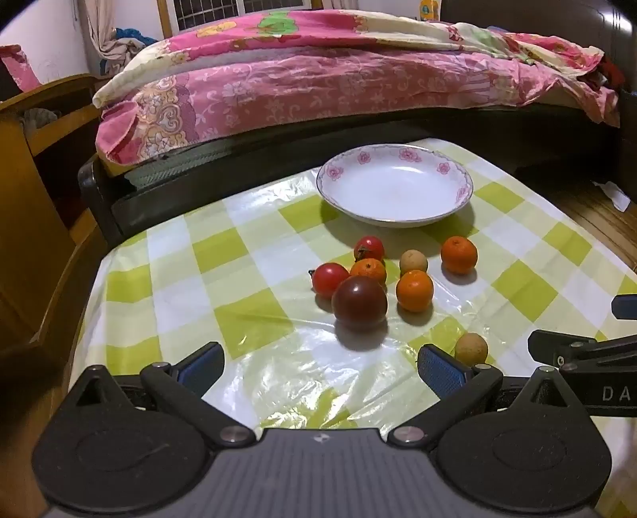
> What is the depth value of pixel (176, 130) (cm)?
Roughly 32.5 centimeters from the viewpoint.
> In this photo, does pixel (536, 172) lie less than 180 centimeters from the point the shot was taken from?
Yes
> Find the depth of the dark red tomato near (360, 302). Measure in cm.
It's about 20.2 centimeters away.
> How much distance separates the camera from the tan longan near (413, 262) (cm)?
The tan longan near (413, 262) sits about 24.2 centimeters away.
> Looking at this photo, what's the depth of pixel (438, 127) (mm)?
It's 439 millimeters away.
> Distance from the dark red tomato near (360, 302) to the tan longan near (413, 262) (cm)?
Roughly 7.2 centimeters.
